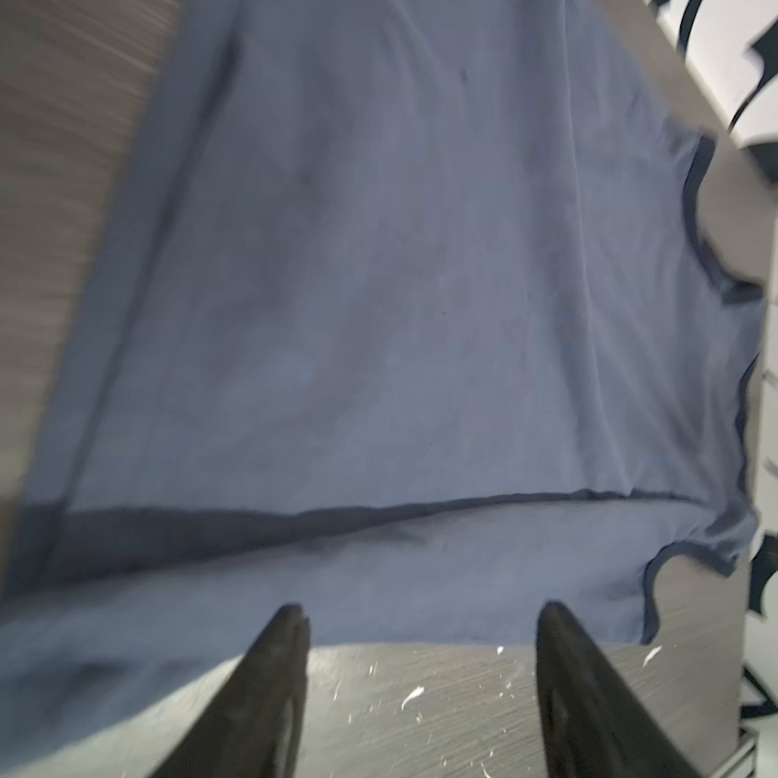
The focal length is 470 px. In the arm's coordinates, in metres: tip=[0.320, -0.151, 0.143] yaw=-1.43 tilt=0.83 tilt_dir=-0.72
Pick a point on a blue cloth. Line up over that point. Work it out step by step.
Blue cloth: pixel (398, 401)
Spot straight below the gripper: (207, 508)
Offset right in the picture ~ 0.095 m
Offset up in the picture ~ 0.039 m
Picture right, in the arm's axes = (cos(yaw), sin(yaw)) = (cos(-1.43), sin(-1.43)) = (0.140, -0.990)
Picture up, in the arm's axes = (-sin(yaw), cos(yaw)) = (0.990, 0.140)
Move = offset right * picture right + offset up * picture up = 0.095 * (0.140, -0.990) + 0.039 * (0.990, 0.140) = (0.052, -0.089) m
Target = tip + move = (0.320, -0.151) + (0.052, -0.089) = (0.372, -0.240) m
Length of the move = sqrt(0.052**2 + (-0.089)**2) = 0.103 m
Lined up already (within 0.02 m)? 0.103 >= 0.02, so no
